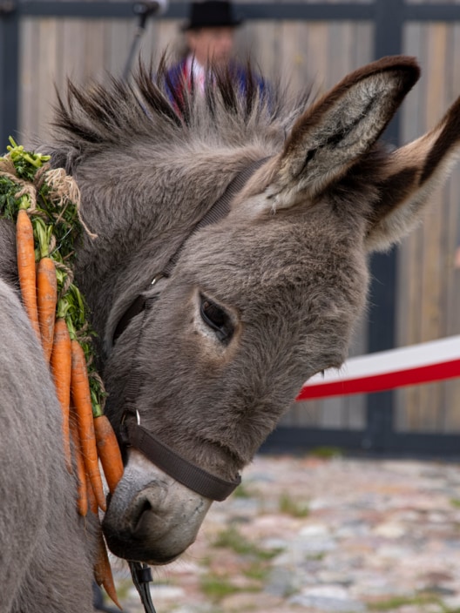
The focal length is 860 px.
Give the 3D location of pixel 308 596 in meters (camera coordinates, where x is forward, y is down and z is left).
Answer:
(4.60, 1.55, -0.42)

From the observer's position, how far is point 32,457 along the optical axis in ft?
6.08

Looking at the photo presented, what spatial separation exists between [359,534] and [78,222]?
3.84 metres

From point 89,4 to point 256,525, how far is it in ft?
15.6

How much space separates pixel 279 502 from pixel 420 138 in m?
4.07

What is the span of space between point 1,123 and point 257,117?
18.4 ft

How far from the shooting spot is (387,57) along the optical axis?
2.04 meters

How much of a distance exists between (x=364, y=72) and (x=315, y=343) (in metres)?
0.70

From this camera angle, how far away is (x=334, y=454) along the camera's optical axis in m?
7.53

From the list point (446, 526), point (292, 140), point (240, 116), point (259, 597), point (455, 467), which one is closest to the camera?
point (292, 140)

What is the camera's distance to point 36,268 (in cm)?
221

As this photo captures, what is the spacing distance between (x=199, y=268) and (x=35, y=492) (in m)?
0.76

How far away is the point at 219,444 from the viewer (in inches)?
89.6

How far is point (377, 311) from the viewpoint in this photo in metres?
7.43

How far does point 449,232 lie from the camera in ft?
24.5

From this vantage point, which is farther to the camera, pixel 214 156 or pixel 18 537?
pixel 214 156

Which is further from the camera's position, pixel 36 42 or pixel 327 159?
pixel 36 42

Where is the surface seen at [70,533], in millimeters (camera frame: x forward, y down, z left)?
(2059, 541, 381)

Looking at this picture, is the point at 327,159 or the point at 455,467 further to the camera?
the point at 455,467

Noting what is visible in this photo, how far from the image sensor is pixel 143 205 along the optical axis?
2463 mm

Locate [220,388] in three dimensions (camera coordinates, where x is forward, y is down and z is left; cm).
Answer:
(225, 21, 2)

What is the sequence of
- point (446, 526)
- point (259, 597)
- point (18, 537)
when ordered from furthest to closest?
1. point (446, 526)
2. point (259, 597)
3. point (18, 537)

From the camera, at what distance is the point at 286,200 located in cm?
231
